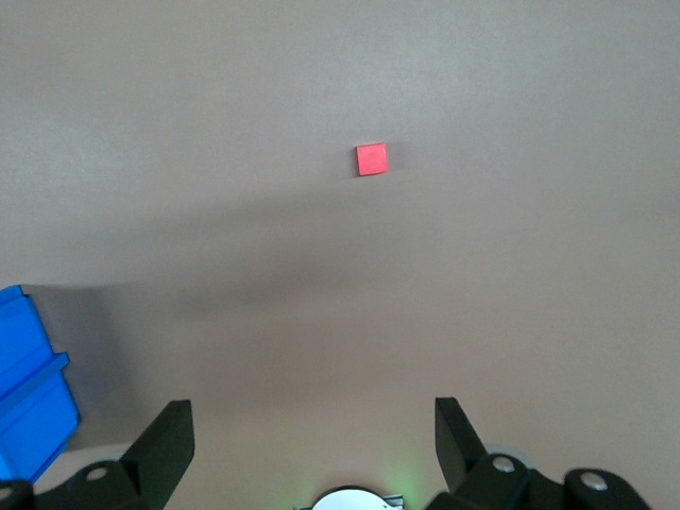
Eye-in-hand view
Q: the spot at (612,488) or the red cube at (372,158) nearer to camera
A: spot at (612,488)
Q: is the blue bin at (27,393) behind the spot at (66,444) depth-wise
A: nope
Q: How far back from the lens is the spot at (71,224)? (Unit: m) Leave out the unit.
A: 0.565
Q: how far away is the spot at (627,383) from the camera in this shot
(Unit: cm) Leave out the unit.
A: 63.0
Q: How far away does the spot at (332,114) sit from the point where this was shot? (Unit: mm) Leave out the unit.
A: 523
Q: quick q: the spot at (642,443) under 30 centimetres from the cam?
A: nope
